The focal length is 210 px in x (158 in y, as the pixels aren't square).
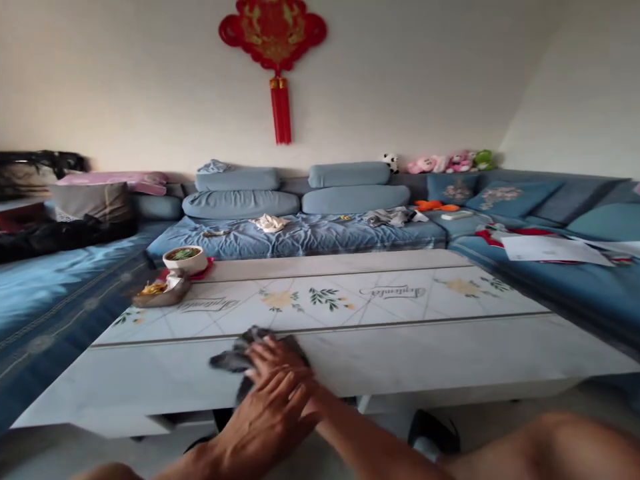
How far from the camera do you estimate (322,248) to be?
48.90 inches

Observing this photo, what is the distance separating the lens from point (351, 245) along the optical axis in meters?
1.270

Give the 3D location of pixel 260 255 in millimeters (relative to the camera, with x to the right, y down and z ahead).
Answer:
(-356, 120, 1203)

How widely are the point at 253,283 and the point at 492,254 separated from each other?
1208mm

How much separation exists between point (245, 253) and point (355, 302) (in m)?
0.781

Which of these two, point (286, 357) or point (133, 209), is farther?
point (133, 209)

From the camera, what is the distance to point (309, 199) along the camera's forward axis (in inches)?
64.20

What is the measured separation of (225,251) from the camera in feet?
3.802

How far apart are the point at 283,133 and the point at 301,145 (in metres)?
0.174

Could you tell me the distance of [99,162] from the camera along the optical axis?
4.850 feet

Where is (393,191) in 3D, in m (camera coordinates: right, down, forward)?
(0.574, -0.515, 1.713)

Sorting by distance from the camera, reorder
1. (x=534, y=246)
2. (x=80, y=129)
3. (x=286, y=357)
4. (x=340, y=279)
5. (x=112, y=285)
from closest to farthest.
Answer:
(x=286, y=357) < (x=340, y=279) < (x=112, y=285) < (x=534, y=246) < (x=80, y=129)

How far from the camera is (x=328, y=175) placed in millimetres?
1634

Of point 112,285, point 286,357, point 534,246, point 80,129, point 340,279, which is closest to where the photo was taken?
point 286,357

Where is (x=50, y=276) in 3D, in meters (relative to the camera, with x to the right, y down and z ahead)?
(-1.178, 0.213, 0.805)

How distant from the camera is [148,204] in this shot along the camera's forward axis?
1.429m

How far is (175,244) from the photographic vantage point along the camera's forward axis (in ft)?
3.706

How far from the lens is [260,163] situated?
62.91 inches

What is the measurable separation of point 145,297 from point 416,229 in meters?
1.422

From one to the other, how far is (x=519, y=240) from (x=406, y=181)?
1.050 meters

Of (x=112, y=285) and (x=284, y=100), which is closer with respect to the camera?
(x=112, y=285)

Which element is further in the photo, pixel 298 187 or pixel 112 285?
pixel 298 187

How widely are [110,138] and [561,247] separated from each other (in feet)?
9.284
